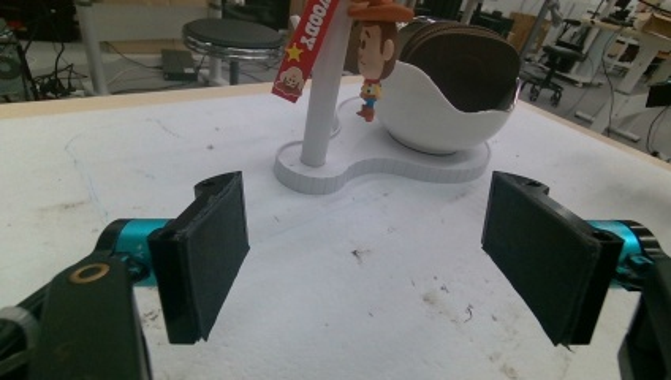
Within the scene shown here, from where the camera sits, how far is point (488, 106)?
32.0 cm

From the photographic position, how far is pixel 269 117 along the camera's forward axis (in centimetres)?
35.0

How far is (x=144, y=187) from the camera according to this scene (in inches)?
8.98

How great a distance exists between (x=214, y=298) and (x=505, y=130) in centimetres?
47.2

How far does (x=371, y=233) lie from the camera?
0.23 m

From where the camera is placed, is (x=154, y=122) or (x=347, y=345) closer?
(x=347, y=345)

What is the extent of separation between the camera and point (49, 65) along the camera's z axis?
1.66m

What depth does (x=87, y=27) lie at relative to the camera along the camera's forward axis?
1342 mm

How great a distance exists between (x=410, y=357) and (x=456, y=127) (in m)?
0.18

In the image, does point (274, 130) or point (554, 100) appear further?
point (554, 100)

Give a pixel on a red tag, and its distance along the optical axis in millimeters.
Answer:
(306, 48), 193 millimeters

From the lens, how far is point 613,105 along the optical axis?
2453 mm

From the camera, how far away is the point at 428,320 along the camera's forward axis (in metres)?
0.18

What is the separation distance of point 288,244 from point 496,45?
0.25 m

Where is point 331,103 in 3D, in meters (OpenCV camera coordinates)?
(-0.002, -0.060, 0.241)

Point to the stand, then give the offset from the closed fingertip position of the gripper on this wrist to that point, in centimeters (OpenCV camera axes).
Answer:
(380, 163), offset (3.0, -2.8, 18.6)

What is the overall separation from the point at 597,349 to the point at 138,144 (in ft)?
1.10

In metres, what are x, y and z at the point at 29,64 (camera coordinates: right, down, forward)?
(-1.462, -0.598, 1.633)

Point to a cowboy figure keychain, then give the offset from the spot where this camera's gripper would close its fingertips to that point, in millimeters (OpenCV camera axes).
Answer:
[372,48], offset (12, -88, 86)

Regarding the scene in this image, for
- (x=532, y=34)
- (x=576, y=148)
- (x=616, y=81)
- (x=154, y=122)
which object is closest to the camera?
(x=154, y=122)
